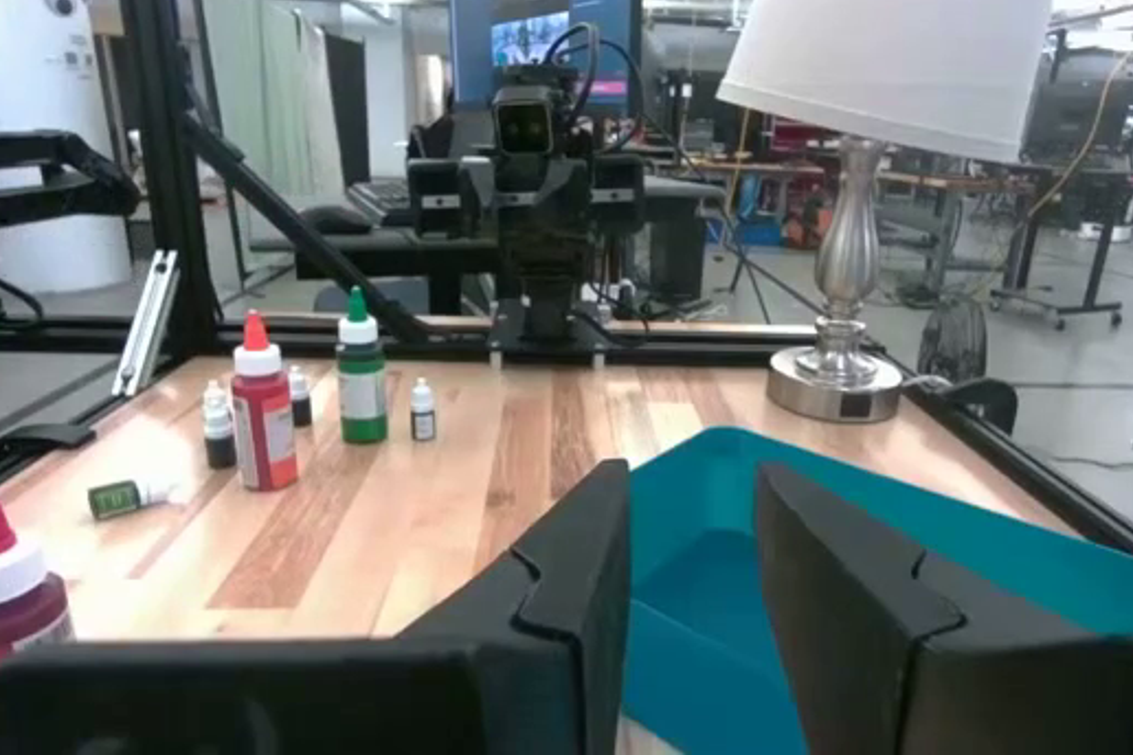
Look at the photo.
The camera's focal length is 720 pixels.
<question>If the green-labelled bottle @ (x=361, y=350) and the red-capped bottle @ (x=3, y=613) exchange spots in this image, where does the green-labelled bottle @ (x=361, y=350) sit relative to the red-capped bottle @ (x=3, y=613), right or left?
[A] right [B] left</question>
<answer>[B]</answer>
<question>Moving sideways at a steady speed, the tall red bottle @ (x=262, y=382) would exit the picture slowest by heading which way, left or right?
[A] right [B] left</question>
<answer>[A]</answer>
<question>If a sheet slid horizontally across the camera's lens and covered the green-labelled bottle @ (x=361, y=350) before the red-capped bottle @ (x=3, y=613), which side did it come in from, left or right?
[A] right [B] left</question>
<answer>[A]</answer>
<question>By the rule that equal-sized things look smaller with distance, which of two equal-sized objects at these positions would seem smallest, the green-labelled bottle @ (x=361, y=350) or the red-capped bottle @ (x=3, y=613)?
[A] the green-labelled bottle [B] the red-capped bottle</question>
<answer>[A]</answer>
